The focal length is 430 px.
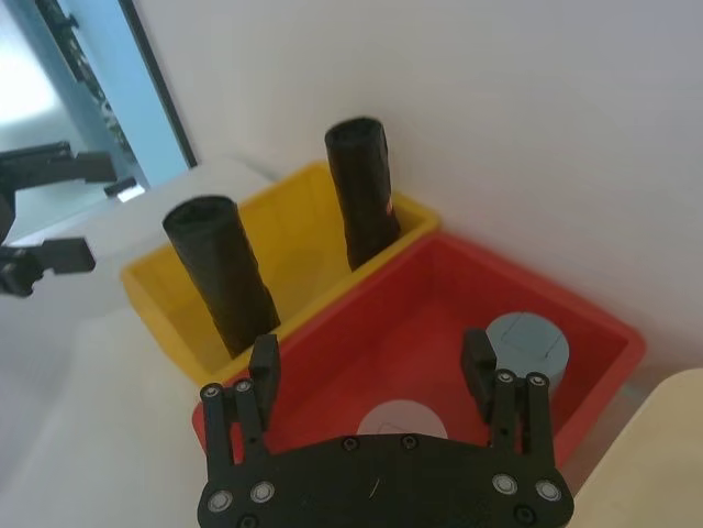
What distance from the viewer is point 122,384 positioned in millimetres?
380

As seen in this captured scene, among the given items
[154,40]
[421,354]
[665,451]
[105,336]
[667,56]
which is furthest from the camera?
[154,40]

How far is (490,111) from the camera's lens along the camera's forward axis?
0.997 feet

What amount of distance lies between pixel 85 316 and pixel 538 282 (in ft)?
1.431

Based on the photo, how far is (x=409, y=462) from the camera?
0.355 ft

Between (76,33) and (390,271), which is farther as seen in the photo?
(76,33)

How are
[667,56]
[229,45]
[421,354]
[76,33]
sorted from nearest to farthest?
[667,56] < [421,354] < [229,45] < [76,33]

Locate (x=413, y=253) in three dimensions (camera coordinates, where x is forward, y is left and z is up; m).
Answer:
(0.357, -0.049, 0.009)

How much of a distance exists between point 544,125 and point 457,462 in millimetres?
242

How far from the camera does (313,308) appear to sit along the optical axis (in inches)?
12.77

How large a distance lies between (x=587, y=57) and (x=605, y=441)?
246mm

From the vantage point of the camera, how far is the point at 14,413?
380 millimetres

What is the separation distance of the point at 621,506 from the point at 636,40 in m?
0.264

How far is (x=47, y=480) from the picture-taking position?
1.094 feet

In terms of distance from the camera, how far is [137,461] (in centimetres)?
33.1

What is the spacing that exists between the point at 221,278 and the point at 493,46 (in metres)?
0.231

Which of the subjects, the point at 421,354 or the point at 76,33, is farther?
the point at 76,33

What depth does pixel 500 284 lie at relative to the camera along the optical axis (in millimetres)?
332

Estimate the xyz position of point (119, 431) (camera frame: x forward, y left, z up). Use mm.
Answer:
(350, 192, -137)

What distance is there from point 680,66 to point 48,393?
0.517 metres

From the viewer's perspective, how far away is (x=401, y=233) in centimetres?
40.5

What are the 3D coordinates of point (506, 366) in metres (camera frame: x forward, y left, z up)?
(0.250, -0.089, -0.060)

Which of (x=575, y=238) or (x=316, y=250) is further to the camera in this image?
(x=316, y=250)
